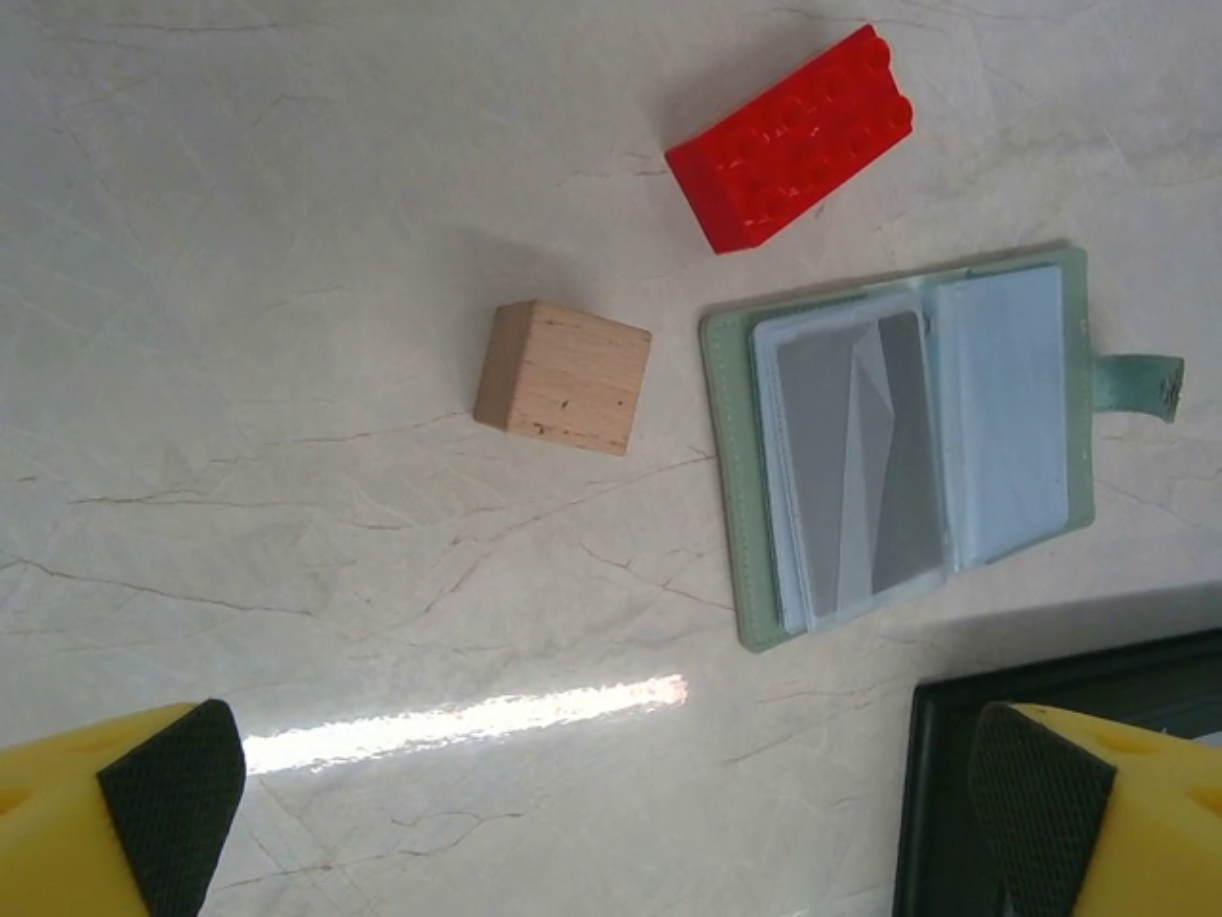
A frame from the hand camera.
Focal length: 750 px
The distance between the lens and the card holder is 24 cm.
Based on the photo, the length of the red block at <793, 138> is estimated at 6 cm.
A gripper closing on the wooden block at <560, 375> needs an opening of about 4 cm.
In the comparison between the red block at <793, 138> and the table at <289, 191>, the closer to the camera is the table.
